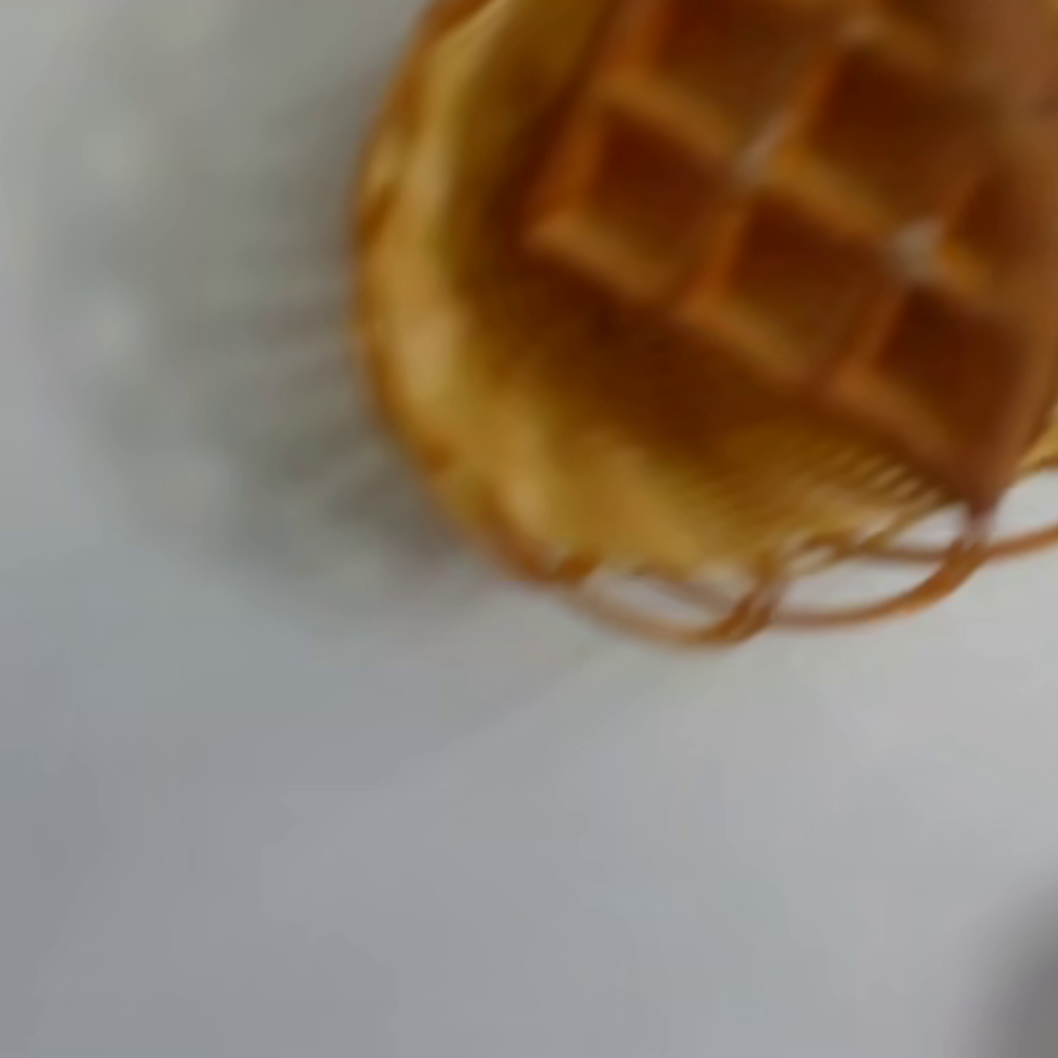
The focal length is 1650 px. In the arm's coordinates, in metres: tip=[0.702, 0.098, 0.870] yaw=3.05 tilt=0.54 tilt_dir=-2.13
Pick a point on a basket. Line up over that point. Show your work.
Basket: pixel (451, 380)
Spot straight below the gripper: (195, 765)
Error right in the picture ≈ 0.031 m
Error up in the picture ≈ 0.055 m
Picture right, in the arm's axes = (cos(yaw), sin(yaw)) = (cos(3.05), sin(3.05)) = (-0.996, 0.091)
Picture up, in the arm's axes = (-sin(yaw), cos(yaw)) = (-0.091, -0.996)
Move = error right × picture right + error up × picture up = 0.031 × (-0.996, 0.091) + 0.055 × (-0.091, -0.996) = (-0.036, -0.052) m
Goal = tip + move = (0.702, 0.098) + (-0.036, -0.052) = (0.666, 0.046) m
Length of the move = √((-0.036)² + (-0.052)²) = 0.063 m
Lined up already (within 0.02 m)? 0.063 ≥ 0.02, so no
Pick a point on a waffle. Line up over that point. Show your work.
Waffle: pixel (792, 192)
Spot straight below the gripper: (195, 765)
Error right in the picture ≈ 0.063 m
Error up in the picture ≈ 0.073 m
Picture right, in the arm's axes = (cos(yaw), sin(yaw)) = (cos(3.05), sin(3.05)) = (-0.996, 0.091)
Picture up, in the arm's axes = (-sin(yaw), cos(yaw)) = (-0.091, -0.996)
Move = error right × picture right + error up × picture up = 0.063 × (-0.996, 0.091) + 0.073 × (-0.091, -0.996) = (-0.069, -0.067) m
Goal = tip + move = (0.702, 0.098) + (-0.069, -0.067) = (0.633, 0.031) m
Length of the move = √((-0.069)² + (-0.067)²) = 0.096 m
Lined up already (within 0.02 m)? 0.096 ≥ 0.02, so no
